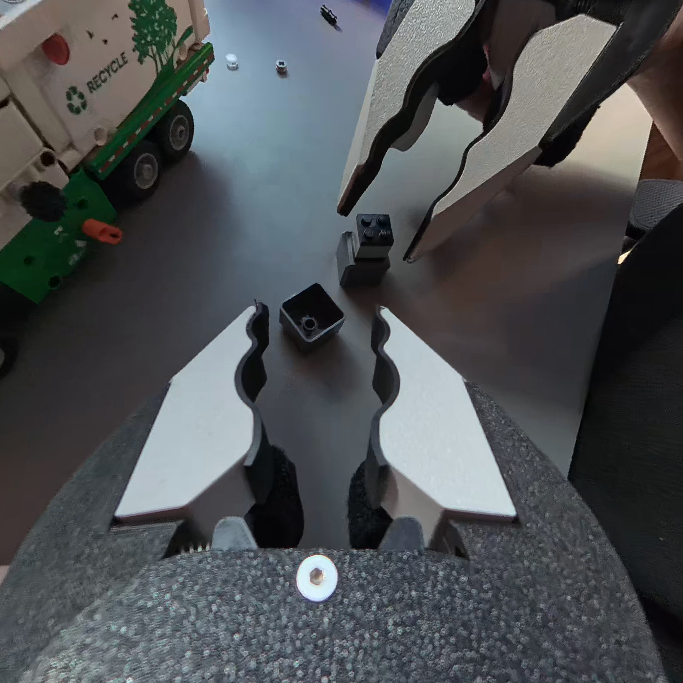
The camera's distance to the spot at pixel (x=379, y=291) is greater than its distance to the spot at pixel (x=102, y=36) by 7.1 centimeters.
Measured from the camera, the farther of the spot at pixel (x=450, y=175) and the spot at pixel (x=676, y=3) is the spot at pixel (x=450, y=175).
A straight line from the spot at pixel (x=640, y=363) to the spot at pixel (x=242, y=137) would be 25.9 centimeters long.
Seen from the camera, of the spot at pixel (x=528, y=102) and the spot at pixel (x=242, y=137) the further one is the spot at pixel (x=242, y=137).
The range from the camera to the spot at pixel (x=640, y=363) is 18.1 centimeters.
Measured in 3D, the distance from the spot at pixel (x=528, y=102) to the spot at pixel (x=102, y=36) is 16.1 centimeters.
